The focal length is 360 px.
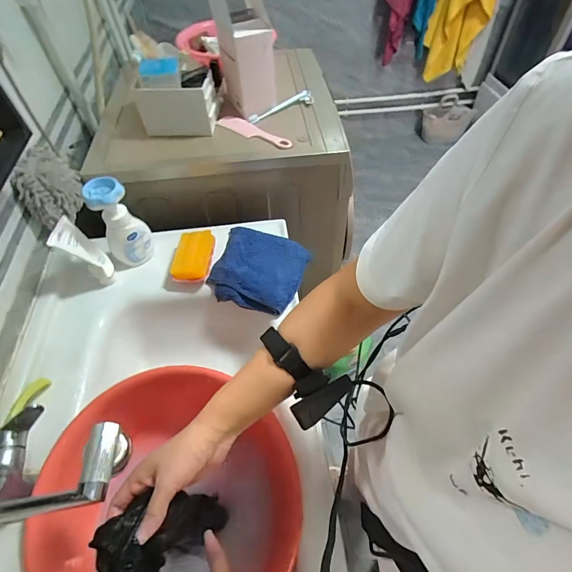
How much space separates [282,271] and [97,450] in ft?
1.500

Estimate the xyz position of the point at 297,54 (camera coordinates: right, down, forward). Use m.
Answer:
(0.035, -0.699, 1.047)

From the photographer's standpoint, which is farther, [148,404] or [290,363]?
[148,404]

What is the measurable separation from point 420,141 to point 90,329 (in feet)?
7.515

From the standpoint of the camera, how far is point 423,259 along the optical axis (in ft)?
0.919

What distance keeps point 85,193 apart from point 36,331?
0.932ft

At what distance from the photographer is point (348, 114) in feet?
7.272

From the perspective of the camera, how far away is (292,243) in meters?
0.783

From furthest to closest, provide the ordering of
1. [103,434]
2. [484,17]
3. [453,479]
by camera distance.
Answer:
[484,17] → [103,434] → [453,479]

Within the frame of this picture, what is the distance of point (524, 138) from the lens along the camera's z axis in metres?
0.193

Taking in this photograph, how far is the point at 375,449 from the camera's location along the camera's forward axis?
1.490ft

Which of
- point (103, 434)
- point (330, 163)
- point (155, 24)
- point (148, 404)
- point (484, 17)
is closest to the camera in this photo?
point (103, 434)

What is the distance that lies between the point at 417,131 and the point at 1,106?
2.351 m

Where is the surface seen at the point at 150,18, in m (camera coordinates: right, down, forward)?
(-0.591, -1.172, 1.540)

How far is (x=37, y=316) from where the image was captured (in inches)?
27.56

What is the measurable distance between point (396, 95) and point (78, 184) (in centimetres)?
206.8

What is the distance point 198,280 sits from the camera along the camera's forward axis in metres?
0.739

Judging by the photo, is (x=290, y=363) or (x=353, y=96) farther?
(x=353, y=96)

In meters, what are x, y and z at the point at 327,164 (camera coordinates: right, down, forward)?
(0.099, -0.288, 0.829)

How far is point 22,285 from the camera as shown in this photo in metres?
0.661

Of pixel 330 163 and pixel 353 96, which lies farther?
pixel 353 96

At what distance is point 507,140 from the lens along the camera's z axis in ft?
0.660

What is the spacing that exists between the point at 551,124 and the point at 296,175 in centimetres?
68.8
